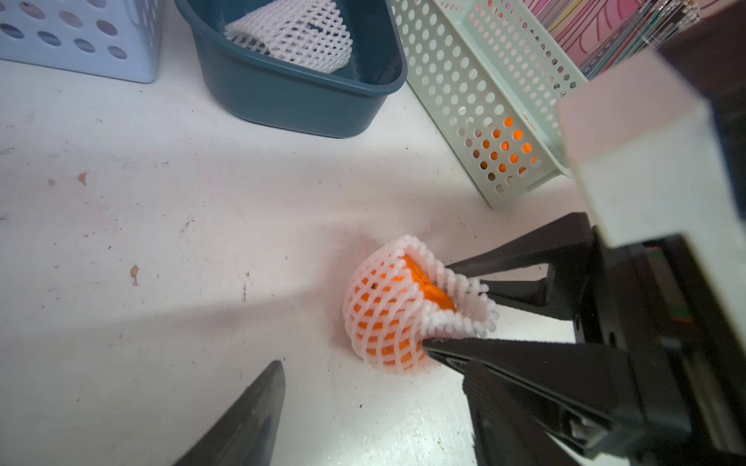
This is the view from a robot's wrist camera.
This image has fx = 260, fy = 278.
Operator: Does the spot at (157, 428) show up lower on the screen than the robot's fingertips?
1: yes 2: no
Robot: 1
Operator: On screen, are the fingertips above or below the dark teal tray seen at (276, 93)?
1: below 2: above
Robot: 1
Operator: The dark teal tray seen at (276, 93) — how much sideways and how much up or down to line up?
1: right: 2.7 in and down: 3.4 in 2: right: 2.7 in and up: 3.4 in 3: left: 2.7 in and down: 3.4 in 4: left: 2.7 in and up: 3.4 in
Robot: 4
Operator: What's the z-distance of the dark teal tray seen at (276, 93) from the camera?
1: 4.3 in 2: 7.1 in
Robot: 2
